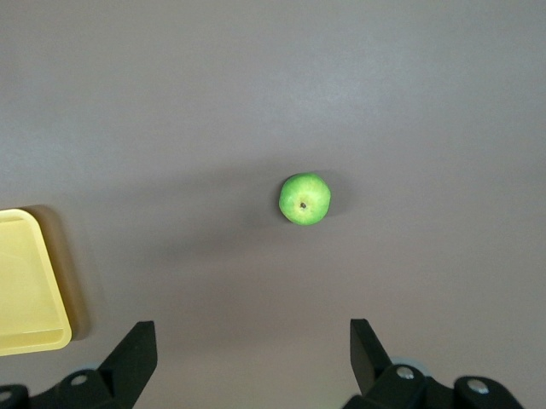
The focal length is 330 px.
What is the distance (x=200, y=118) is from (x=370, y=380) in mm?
477

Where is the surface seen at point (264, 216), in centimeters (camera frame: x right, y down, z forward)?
(-1.8, 1.7, 55.5)

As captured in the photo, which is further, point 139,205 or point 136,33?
point 139,205

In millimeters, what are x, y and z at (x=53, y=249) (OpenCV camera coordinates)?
(-394, 77, 581)

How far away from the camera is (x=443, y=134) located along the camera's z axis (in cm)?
51.4

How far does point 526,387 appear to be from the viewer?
612 mm

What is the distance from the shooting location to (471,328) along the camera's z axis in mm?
589

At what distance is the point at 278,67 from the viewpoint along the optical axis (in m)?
0.500

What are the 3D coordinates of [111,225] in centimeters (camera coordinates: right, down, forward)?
(-28.3, 3.4, 56.8)

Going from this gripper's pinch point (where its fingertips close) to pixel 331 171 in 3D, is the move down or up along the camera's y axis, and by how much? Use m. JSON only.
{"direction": "up", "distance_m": 0.115}

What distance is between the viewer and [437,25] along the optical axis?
47.9 centimetres

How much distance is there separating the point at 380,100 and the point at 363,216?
0.184 m

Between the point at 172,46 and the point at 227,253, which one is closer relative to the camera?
the point at 172,46

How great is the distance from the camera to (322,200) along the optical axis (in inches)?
18.86

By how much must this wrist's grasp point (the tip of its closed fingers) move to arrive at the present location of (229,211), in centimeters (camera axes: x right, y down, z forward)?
(-6.6, -5.0, 39.1)

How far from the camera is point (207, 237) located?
567 mm

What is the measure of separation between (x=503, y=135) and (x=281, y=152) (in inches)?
13.73

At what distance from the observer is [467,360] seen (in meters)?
0.604

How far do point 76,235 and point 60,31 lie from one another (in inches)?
12.94

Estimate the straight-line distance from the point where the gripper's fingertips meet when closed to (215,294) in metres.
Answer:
0.449

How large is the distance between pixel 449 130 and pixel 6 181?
2.408 feet

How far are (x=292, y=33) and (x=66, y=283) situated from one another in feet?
1.895

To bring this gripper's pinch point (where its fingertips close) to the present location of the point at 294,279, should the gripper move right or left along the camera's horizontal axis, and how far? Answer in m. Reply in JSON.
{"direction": "right", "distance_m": 0.045}

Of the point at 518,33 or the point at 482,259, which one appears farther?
the point at 482,259

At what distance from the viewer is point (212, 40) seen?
49.5 centimetres
